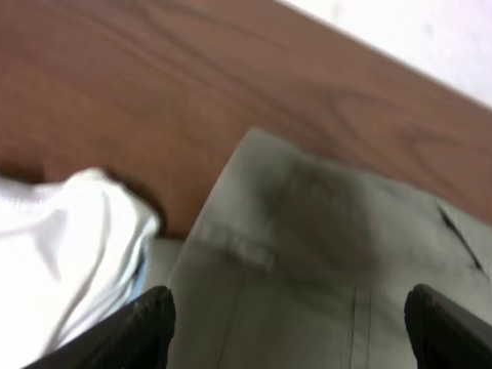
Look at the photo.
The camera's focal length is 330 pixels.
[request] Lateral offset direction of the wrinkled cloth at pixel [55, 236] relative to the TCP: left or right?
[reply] Left
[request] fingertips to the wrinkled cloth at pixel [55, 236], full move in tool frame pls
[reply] 4.7 in to the left, then 1.0 in down, then 2.7 in forward
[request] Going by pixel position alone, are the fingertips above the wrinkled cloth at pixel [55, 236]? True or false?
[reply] False
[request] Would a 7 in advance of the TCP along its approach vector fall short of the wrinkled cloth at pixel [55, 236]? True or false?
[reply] False
